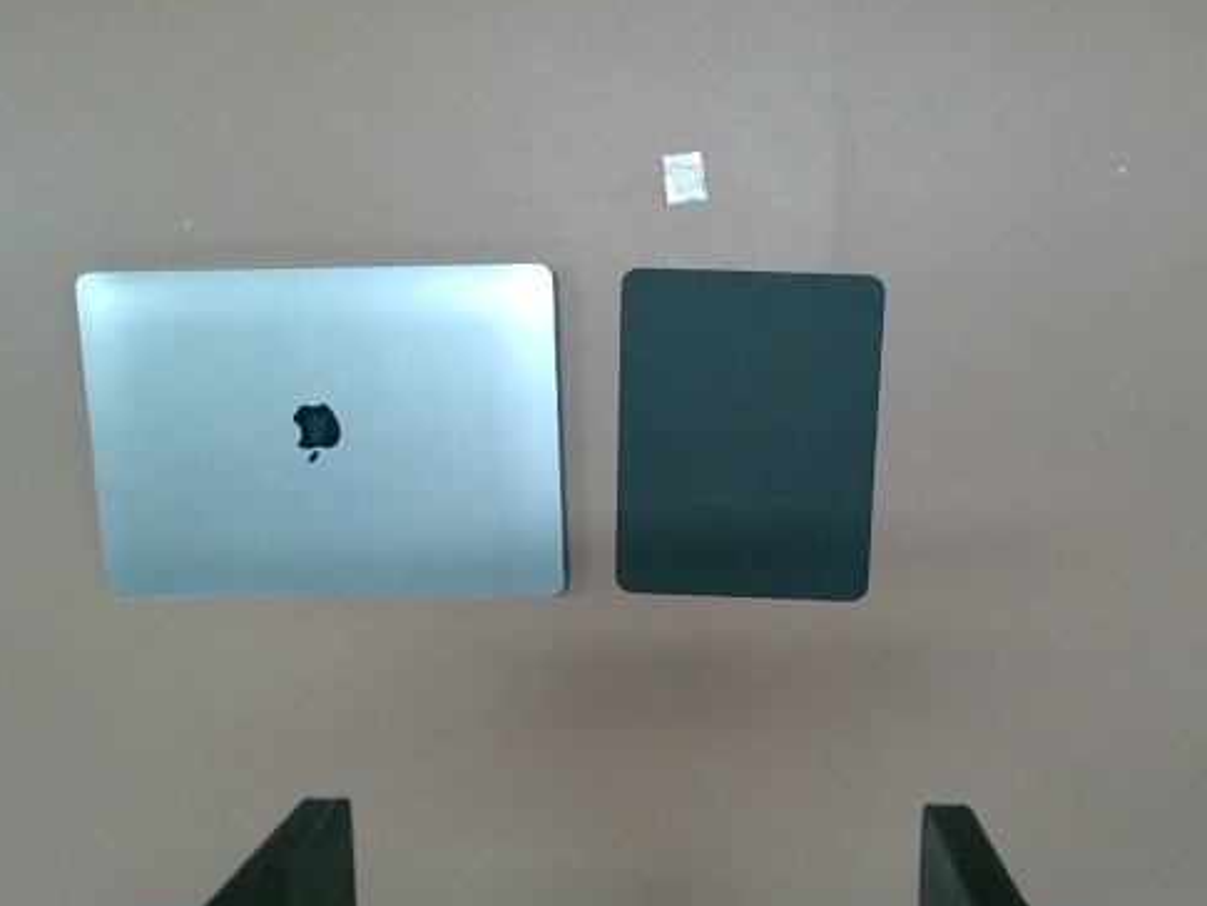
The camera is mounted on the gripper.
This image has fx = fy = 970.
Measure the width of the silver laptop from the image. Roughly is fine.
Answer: About 21 centimetres across.
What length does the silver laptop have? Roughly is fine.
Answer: Probably 30 centimetres.
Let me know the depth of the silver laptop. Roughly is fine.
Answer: The silver laptop sits about 61 centimetres away.
